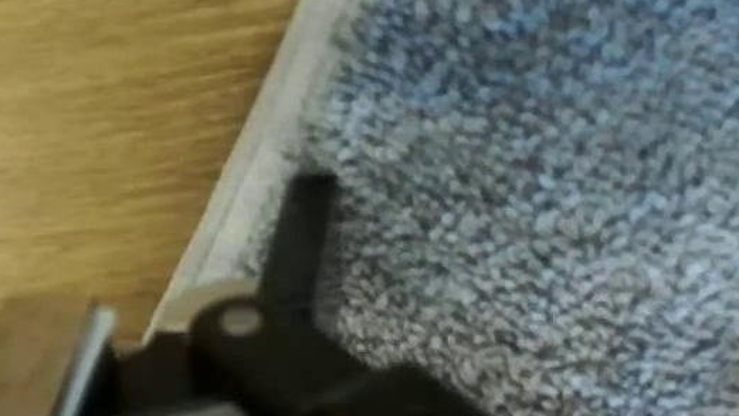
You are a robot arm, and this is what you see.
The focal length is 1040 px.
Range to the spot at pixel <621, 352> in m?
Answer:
0.167 meters.
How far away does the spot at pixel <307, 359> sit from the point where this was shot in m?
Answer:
0.109 meters.
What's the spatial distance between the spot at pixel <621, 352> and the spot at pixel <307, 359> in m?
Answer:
0.075 meters.
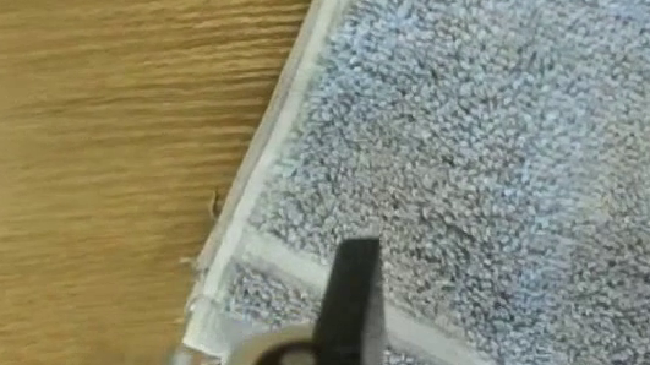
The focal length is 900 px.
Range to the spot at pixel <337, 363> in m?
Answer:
0.116 meters.
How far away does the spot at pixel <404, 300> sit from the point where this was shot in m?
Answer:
0.245 meters.
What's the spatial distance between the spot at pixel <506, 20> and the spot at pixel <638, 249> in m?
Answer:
0.073 meters.
